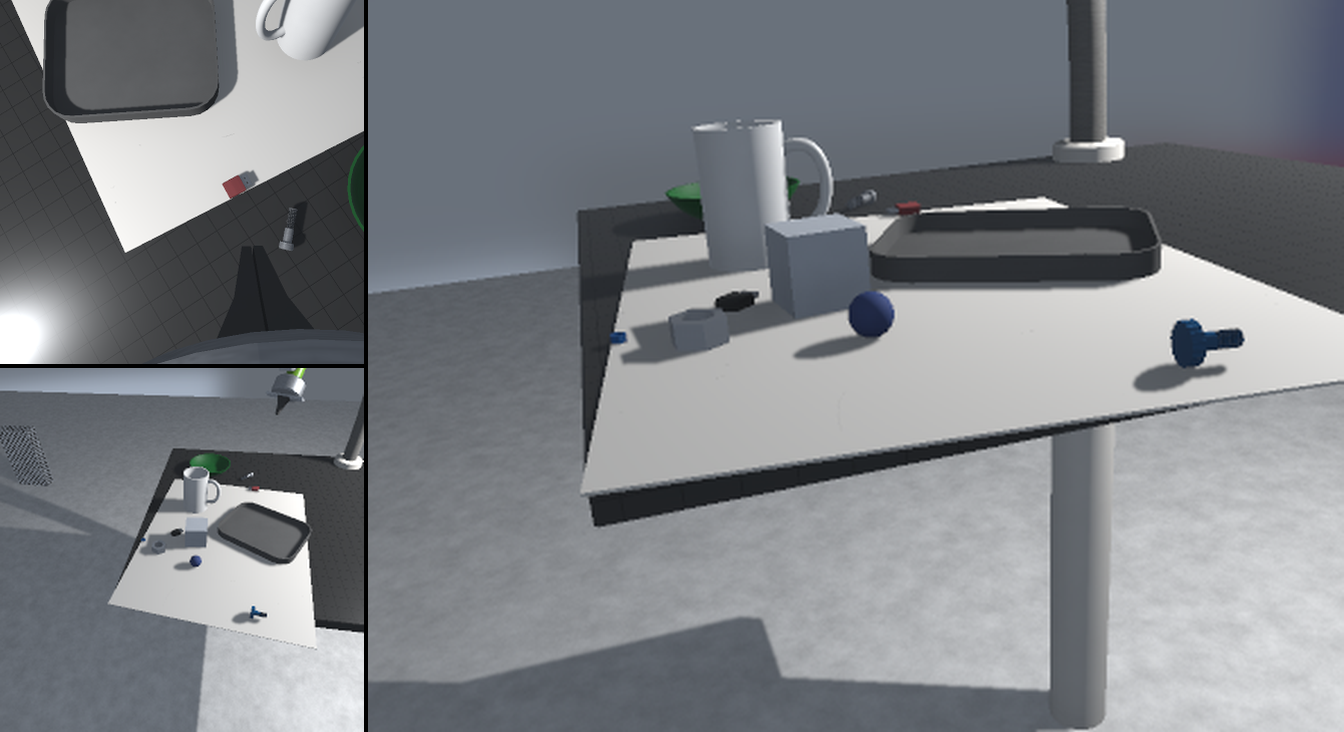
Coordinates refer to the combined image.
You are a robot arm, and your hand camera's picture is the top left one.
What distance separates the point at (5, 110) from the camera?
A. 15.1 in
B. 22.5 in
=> A. 15.1 in
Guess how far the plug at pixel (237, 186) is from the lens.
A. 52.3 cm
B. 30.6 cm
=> B. 30.6 cm
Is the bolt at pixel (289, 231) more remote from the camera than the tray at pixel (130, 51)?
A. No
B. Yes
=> A. No
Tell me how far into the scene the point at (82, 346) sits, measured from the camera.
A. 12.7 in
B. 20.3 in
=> A. 12.7 in
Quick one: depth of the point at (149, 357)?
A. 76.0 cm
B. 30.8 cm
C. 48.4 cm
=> B. 30.8 cm
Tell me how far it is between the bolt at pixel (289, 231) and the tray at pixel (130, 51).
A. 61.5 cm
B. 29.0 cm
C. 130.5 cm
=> B. 29.0 cm
